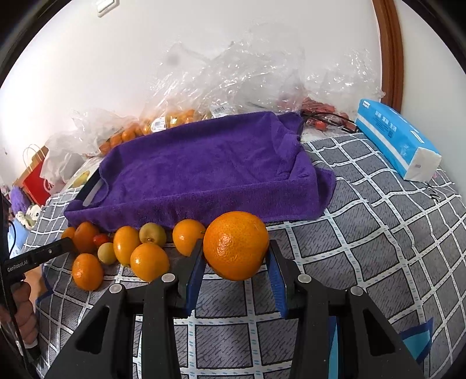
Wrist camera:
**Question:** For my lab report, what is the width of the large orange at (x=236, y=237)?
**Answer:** 36 millimetres

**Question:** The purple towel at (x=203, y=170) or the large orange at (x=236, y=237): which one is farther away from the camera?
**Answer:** the purple towel

